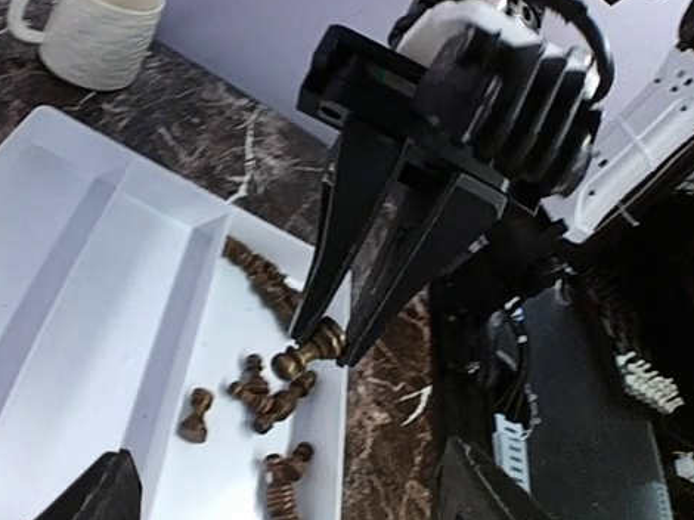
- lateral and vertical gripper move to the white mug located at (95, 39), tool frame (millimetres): left 157, then up 58
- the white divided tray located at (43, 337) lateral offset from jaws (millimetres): left 136
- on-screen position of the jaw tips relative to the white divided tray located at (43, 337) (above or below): below
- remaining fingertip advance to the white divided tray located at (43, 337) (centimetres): 14.4
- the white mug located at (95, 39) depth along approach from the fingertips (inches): 13.7
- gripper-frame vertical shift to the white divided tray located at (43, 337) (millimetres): down 85
